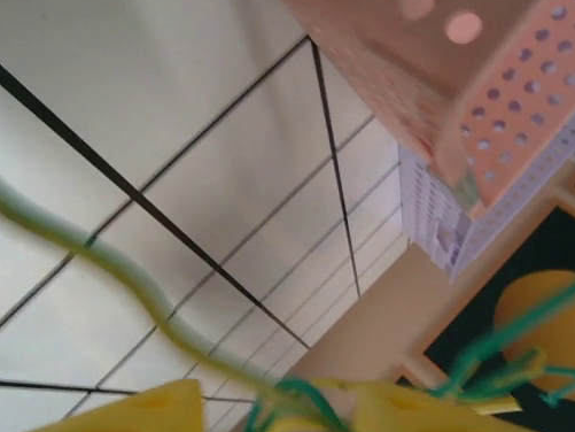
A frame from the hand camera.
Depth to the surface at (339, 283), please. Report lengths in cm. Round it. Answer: The depth is 50cm.
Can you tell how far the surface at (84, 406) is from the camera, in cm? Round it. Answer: It's 26cm away.
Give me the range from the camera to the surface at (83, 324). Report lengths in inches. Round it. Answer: It's about 8in away.
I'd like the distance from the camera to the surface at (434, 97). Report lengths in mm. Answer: The surface at (434, 97) sits about 124mm away.
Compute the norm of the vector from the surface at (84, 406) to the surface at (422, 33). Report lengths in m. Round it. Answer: The distance is about 0.26m.
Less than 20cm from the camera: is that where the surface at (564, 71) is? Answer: no
